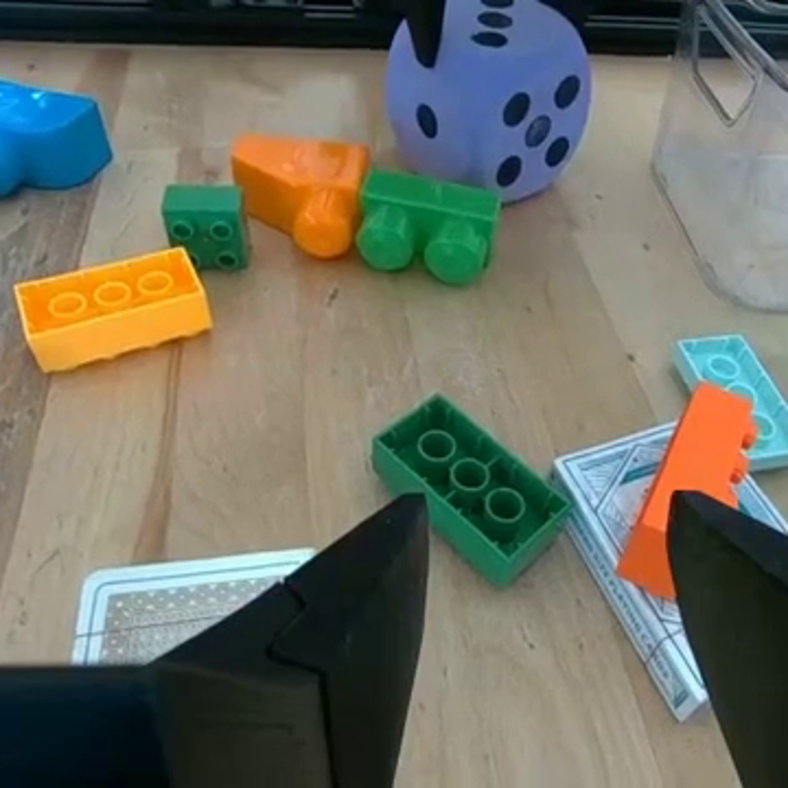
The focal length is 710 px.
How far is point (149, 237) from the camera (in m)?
0.33
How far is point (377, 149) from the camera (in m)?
0.40
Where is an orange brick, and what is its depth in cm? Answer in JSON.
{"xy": [296, 176], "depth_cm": 32.1}
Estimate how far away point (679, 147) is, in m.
0.38
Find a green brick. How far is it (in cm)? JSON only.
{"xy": [438, 456], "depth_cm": 24.7}
